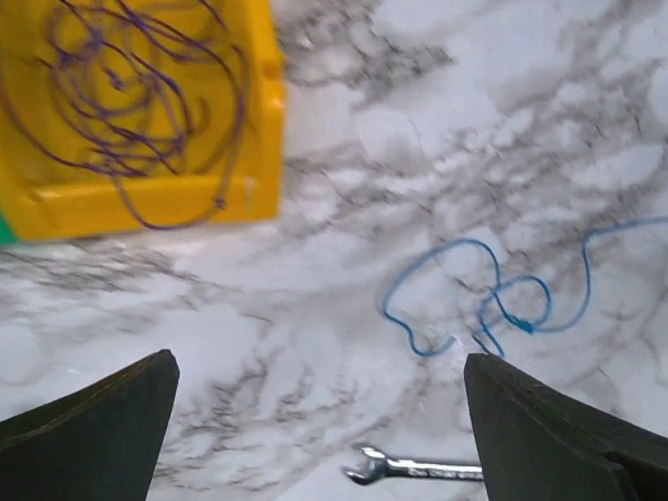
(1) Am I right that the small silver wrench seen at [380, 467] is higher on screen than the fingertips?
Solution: No.
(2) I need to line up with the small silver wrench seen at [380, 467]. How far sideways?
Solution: 2.8 centimeters to the right.
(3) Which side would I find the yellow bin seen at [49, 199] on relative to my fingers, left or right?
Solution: Left.
